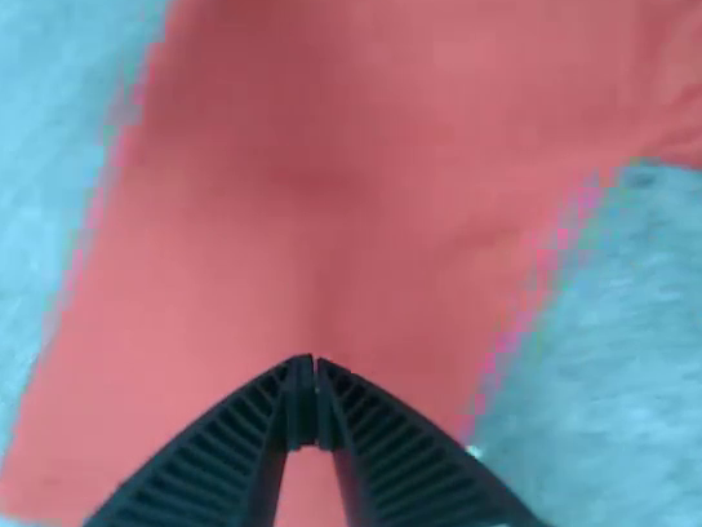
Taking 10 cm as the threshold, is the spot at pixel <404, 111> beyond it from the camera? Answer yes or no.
Yes.
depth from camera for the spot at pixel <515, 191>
The spot at pixel <515, 191> has a depth from the camera of 16.2 cm.
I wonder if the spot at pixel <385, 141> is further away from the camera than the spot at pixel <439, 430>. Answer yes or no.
Yes.
